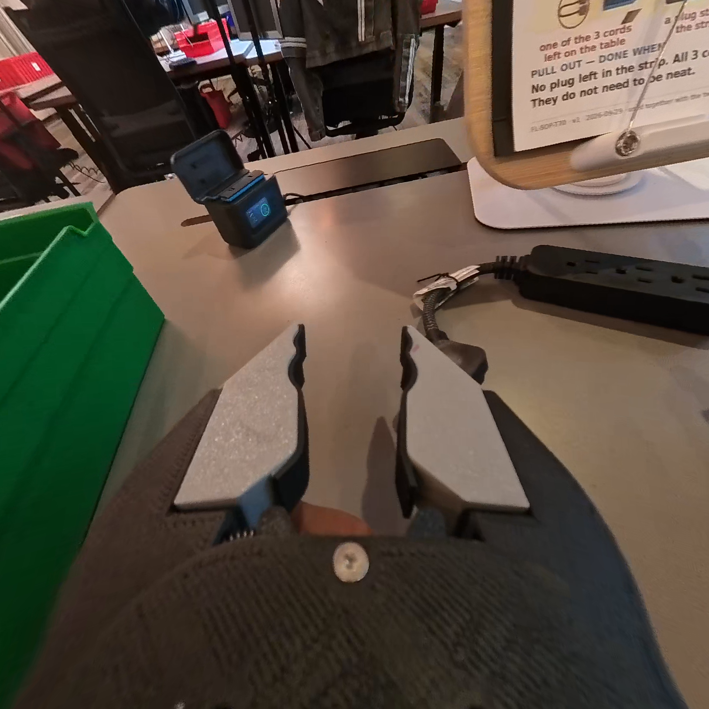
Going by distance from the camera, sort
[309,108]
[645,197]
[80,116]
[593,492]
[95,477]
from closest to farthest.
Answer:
[593,492] → [95,477] → [645,197] → [309,108] → [80,116]

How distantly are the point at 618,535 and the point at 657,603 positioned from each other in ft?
0.079

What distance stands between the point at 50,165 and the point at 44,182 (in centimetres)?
10.1

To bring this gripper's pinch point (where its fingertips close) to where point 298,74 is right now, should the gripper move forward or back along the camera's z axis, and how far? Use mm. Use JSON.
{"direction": "forward", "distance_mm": 1233}

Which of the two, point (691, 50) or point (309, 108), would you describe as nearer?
point (691, 50)

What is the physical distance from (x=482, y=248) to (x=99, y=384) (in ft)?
1.039

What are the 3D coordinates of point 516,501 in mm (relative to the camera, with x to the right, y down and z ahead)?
(34, 31, 63)

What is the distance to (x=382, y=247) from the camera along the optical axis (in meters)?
0.297

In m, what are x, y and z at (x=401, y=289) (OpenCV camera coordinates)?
(0.040, -0.056, 0.257)

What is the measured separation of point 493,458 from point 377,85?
6.505 ft

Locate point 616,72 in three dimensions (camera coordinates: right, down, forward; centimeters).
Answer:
(14.4, -15.5, 16.4)

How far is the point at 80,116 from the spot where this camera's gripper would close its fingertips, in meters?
2.643

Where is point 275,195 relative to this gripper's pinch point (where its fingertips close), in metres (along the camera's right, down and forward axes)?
(-0.088, -0.162, 0.178)

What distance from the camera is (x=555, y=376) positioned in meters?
0.188

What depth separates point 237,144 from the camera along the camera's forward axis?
278.9 cm

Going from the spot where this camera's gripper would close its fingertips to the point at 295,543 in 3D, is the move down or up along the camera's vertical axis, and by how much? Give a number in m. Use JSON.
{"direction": "down", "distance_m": 0.048}

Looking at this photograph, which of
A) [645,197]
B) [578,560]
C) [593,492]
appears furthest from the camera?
[645,197]

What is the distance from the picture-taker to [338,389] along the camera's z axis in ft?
0.678

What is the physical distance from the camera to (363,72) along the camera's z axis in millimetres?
1443

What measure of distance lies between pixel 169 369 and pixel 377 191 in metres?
0.307

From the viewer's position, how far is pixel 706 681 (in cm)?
10.9

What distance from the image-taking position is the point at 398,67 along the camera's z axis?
136.5 centimetres

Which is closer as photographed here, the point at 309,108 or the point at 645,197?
the point at 645,197

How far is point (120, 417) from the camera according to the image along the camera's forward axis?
209 mm

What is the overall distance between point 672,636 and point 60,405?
303mm

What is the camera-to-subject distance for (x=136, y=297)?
0.792ft

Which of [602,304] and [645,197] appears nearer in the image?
[602,304]
